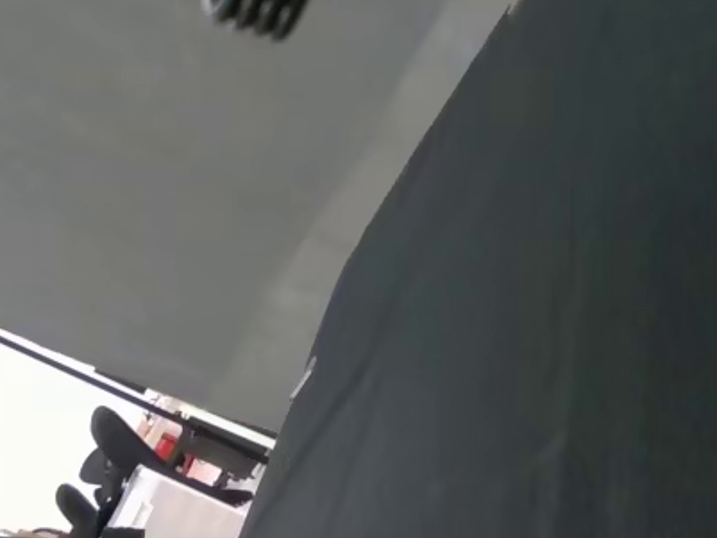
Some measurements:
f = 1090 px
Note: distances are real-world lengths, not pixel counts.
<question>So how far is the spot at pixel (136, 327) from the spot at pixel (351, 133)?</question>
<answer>66cm</answer>
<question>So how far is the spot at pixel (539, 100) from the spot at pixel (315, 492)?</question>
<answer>24cm</answer>
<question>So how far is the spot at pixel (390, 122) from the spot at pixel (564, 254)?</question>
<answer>141cm</answer>
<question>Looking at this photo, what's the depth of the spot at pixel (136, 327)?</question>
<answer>216cm</answer>
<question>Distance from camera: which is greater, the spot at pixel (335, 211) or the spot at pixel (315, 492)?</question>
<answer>the spot at pixel (335, 211)</answer>
